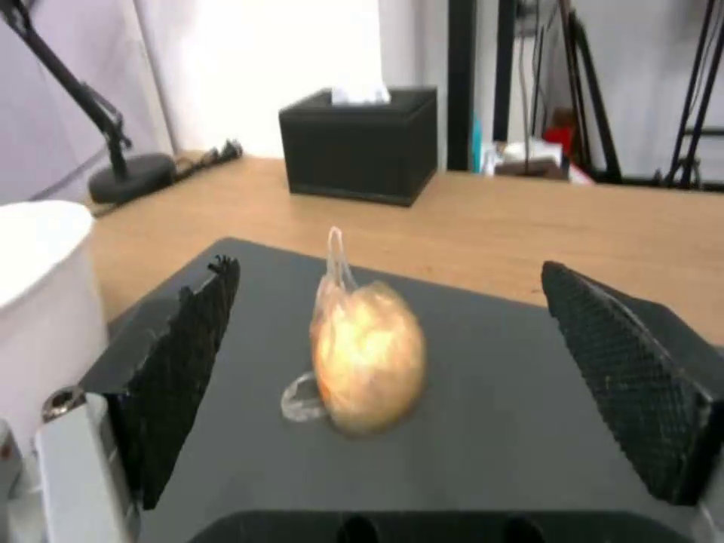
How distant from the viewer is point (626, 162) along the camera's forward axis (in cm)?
231.6

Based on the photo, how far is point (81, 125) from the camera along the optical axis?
0.919 meters

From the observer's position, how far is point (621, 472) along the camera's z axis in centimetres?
20.5

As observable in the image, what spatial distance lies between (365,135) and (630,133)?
2.474 m

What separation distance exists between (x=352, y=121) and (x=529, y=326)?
296 mm

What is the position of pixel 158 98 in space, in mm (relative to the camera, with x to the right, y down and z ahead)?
(-446, -282, 807)

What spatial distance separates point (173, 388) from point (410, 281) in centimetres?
29.1

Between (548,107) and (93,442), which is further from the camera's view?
(548,107)

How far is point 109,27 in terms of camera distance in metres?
0.752

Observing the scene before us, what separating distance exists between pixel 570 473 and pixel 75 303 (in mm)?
343

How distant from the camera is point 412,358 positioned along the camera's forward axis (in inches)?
9.47

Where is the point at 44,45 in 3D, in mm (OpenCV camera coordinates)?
(-541, -286, 627)

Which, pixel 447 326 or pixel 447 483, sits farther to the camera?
pixel 447 326

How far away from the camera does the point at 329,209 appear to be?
514mm

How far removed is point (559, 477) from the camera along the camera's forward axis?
0.207 metres

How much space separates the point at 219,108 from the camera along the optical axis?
756 millimetres

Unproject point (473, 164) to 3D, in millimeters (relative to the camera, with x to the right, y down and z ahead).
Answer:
(233, -164, 769)

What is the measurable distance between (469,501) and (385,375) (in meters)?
0.070

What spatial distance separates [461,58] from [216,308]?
63.2 cm

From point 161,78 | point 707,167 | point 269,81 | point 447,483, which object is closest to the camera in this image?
point 447,483

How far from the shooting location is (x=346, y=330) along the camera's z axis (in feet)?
0.778

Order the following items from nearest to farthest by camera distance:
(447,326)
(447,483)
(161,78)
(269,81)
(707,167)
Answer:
(447,483)
(447,326)
(269,81)
(161,78)
(707,167)
